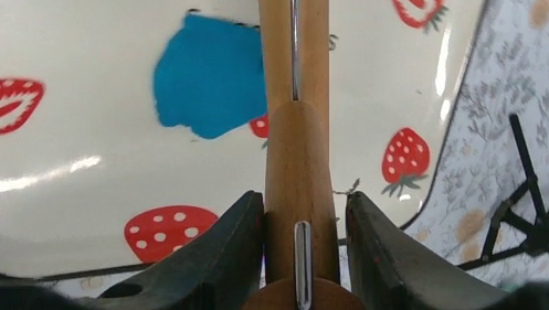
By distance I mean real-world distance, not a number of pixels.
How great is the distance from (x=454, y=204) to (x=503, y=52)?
6.08 inches

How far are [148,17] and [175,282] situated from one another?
0.230 metres

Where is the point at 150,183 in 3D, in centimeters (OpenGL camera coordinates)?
(-8.1, -1.9, -32.0)

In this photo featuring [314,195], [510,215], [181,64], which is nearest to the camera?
[314,195]

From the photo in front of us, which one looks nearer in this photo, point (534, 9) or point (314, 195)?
point (314, 195)

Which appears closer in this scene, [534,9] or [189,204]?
[189,204]

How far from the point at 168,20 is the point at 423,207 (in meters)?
0.292

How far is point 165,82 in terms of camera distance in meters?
0.297

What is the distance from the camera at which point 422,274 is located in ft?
0.261

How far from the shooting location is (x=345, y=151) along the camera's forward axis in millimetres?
379

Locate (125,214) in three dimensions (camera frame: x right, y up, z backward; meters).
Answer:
(-0.097, -0.039, -0.322)

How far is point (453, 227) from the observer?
0.480 m

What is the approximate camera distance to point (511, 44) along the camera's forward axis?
415mm

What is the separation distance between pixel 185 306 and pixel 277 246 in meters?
0.072

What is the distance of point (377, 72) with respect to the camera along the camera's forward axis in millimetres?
361

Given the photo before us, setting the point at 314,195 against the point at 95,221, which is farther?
the point at 95,221

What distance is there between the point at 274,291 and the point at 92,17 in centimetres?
22.1

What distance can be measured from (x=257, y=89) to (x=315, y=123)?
0.496ft

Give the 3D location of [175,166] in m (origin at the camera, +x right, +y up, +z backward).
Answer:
(-0.065, -0.007, -0.323)

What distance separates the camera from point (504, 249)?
1.514 feet

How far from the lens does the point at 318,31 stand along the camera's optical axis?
0.196 m

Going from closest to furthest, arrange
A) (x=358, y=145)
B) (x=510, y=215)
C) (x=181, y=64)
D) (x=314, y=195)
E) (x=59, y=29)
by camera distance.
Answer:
(x=314, y=195)
(x=59, y=29)
(x=181, y=64)
(x=358, y=145)
(x=510, y=215)

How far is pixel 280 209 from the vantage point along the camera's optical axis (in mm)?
144
